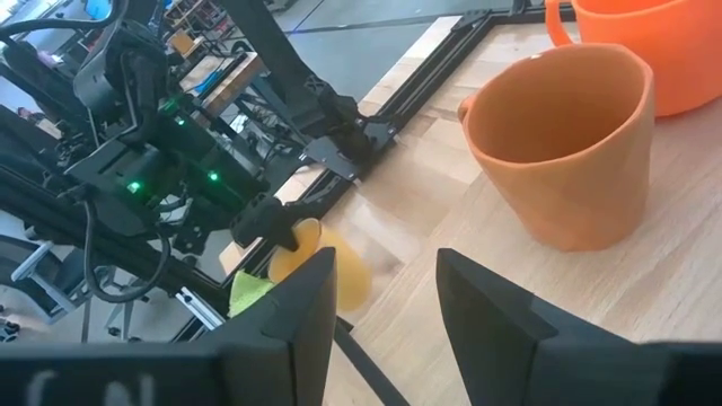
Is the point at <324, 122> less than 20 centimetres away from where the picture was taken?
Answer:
nope
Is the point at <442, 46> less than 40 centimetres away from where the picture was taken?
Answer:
nope
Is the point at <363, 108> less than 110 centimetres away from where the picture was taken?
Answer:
yep
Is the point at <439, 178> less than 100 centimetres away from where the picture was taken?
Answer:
yep
